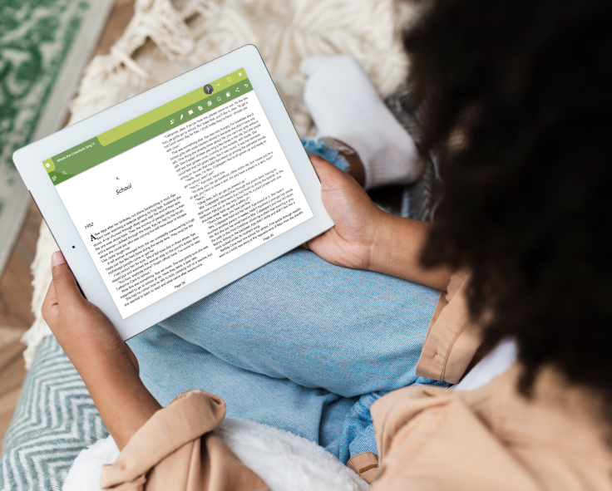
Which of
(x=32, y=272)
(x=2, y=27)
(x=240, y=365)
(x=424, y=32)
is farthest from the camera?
(x=2, y=27)

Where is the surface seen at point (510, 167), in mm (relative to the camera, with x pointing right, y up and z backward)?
(123, 47, -252)

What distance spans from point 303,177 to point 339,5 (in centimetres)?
68

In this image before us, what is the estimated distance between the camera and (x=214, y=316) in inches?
22.4

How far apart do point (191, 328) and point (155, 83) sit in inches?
27.4

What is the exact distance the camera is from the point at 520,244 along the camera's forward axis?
270mm

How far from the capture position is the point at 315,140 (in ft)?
2.52

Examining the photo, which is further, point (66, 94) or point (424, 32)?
point (66, 94)

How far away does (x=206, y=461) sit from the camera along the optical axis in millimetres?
403

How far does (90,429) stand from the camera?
64cm

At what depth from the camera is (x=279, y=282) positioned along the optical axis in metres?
0.57

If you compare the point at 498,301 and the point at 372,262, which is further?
the point at 372,262

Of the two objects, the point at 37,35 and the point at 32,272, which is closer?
the point at 32,272

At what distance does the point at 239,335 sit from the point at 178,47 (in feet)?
2.66

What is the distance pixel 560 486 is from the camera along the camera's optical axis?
1.00ft

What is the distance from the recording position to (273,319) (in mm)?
552

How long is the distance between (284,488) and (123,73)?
101 cm

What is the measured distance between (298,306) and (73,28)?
1157mm

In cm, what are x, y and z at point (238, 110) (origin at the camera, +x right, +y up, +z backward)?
(-9, 18, -56)

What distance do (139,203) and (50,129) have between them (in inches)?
32.1

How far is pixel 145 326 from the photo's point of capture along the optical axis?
1.78ft

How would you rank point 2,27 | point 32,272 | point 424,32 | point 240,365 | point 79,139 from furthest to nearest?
point 2,27, point 32,272, point 240,365, point 79,139, point 424,32

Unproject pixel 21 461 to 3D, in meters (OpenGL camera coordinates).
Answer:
(-0.38, -0.29, -0.56)
